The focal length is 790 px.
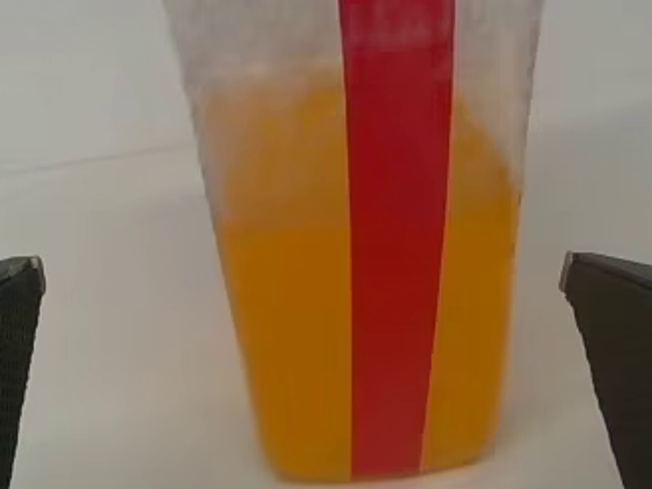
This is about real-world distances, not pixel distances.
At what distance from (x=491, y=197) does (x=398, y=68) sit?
0.033 m

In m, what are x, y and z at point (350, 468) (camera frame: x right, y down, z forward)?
(0.004, 0.038, 0.137)

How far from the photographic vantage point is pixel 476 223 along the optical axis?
0.371 ft

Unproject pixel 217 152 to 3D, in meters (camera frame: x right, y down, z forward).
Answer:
(-0.014, -0.012, 0.102)

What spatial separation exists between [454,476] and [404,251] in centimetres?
4.9

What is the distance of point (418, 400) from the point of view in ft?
0.427

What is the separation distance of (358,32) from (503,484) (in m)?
0.087

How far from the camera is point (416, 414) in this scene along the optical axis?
0.432 ft

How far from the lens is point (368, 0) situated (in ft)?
0.270

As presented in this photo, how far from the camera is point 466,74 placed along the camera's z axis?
0.087 meters

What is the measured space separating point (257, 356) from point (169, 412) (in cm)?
3.5

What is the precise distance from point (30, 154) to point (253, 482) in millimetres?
134

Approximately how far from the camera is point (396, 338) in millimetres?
122

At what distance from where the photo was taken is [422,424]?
13.3 centimetres

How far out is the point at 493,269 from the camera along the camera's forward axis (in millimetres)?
119

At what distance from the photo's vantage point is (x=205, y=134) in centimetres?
9.3

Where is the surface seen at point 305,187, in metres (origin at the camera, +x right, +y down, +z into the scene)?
(-0.003, -0.008, 0.108)
